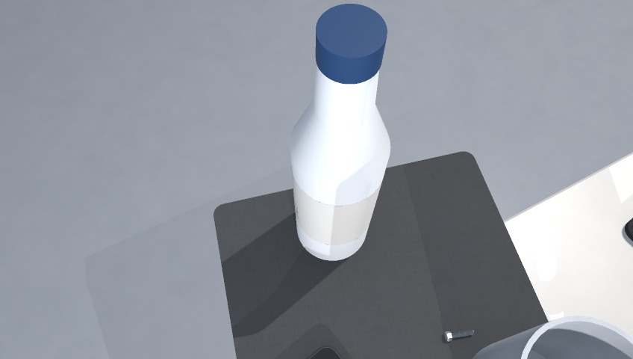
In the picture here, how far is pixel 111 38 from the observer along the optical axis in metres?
1.285

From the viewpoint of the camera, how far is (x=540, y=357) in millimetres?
354

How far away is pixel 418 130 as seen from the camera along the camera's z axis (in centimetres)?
116.0

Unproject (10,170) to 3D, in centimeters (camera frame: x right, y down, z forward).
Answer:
(-71.6, -2.0, 110.3)

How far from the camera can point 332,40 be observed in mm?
194

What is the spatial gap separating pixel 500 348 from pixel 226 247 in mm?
221

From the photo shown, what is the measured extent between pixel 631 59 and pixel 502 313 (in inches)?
47.61

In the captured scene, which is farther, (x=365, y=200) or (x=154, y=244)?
(x=154, y=244)

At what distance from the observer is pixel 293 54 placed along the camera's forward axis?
4.148 feet

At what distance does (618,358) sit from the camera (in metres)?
0.279

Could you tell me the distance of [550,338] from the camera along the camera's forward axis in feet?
1.040

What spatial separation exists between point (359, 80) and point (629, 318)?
1.056ft

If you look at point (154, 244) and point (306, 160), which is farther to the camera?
point (154, 244)

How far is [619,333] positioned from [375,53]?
213 mm

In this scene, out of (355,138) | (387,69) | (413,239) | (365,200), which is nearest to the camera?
(355,138)

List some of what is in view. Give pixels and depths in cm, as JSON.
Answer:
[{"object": "bottle", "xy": [341, 135], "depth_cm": 24.0}]

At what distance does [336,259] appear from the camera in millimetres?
389

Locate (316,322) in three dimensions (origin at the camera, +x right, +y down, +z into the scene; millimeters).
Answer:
(0, 112, 368)
